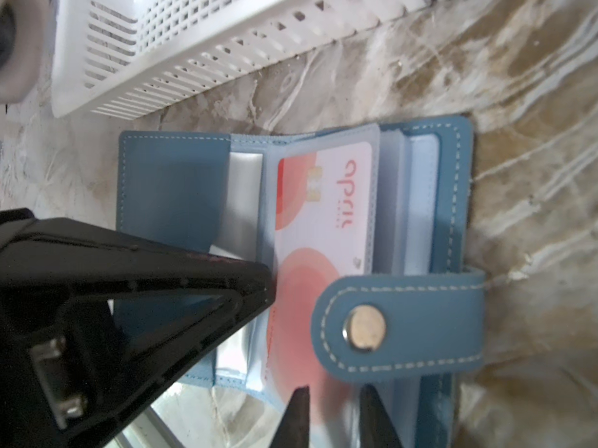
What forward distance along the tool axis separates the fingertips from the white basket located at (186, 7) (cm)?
Around 16.0 centimeters
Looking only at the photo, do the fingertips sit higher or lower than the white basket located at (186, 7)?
Lower
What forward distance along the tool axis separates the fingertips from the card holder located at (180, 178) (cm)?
Around 7.5 centimeters
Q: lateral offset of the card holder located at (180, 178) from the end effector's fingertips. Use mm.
Left: 66 millimeters
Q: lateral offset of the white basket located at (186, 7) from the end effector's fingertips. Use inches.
Left: 3.2 inches
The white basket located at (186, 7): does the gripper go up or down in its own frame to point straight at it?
Up
